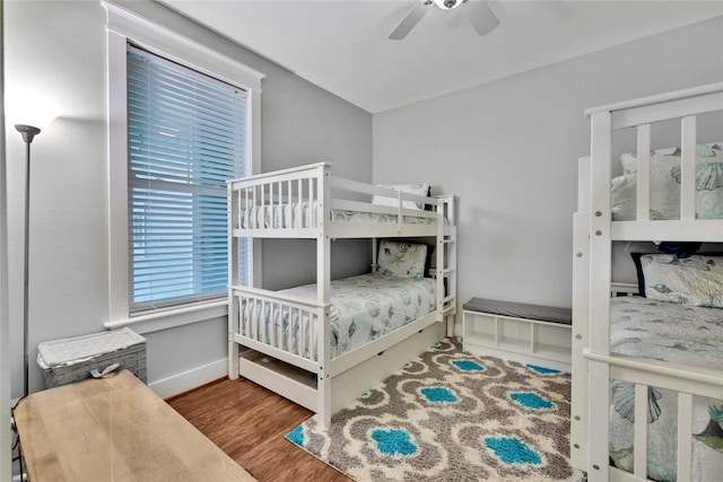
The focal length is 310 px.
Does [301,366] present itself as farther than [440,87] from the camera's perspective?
No

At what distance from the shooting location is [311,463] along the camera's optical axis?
56.4 inches

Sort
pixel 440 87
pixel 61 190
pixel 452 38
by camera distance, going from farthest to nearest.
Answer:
pixel 440 87, pixel 452 38, pixel 61 190

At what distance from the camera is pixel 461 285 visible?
3160 millimetres

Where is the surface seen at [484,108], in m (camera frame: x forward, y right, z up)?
(3.01, 1.21, 1.30)

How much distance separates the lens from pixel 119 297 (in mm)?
1790

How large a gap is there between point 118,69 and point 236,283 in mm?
1486

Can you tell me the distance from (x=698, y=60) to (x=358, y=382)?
10.7 ft

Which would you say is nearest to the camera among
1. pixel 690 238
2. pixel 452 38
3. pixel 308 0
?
pixel 690 238

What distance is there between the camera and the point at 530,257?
2803 mm

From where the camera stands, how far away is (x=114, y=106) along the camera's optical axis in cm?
176

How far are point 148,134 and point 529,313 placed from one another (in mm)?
3059

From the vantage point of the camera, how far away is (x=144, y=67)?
6.35ft

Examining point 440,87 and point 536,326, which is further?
point 440,87

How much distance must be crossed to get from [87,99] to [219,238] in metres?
1.08

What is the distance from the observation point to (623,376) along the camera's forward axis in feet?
3.22

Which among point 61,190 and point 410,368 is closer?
point 61,190

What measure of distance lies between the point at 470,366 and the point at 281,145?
2442mm

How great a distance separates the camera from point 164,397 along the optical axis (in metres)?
1.96

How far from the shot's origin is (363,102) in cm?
345

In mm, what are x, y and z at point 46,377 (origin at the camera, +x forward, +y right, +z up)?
(1432, -1473, -640)

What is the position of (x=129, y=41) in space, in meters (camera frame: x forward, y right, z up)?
(1.85, -1.40, 1.21)

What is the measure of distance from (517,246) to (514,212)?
12.6 inches
